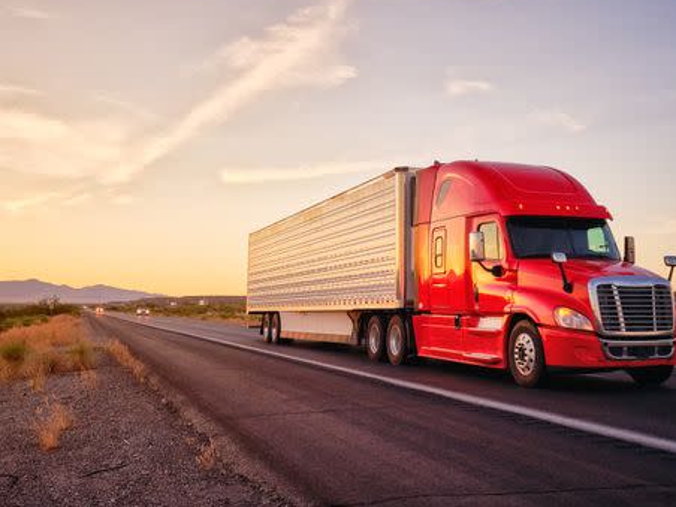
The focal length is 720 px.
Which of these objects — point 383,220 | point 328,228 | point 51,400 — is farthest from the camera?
point 328,228

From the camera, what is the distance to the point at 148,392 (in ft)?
39.4

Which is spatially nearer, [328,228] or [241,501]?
[241,501]

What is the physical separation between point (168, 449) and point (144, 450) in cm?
23

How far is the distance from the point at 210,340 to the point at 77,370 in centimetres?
1077

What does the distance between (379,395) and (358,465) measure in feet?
13.7

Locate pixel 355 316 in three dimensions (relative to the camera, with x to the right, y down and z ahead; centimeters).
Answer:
(44, 155, 1783)

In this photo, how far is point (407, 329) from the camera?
589 inches

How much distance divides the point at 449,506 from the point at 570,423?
3.20 metres

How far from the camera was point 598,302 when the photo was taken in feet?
32.7

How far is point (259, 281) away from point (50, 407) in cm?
1716

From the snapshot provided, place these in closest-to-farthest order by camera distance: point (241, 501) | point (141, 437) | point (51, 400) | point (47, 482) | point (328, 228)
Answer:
point (241, 501) < point (47, 482) < point (141, 437) < point (51, 400) < point (328, 228)

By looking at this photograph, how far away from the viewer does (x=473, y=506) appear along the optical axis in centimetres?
466

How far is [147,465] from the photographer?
6.57m

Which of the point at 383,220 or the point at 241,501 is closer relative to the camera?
the point at 241,501

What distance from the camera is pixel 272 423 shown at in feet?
26.8

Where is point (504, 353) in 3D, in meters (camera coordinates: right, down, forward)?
(2.64, 1.59, 11.27)

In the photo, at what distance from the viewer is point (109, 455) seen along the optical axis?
7.19 meters

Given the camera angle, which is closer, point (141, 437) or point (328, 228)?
point (141, 437)

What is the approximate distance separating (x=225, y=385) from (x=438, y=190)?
5457mm

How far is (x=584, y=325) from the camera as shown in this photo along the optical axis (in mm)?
9936

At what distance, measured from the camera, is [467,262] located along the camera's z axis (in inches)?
497

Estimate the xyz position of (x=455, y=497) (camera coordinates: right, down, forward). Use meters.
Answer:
(0.80, 1.66, 4.89)
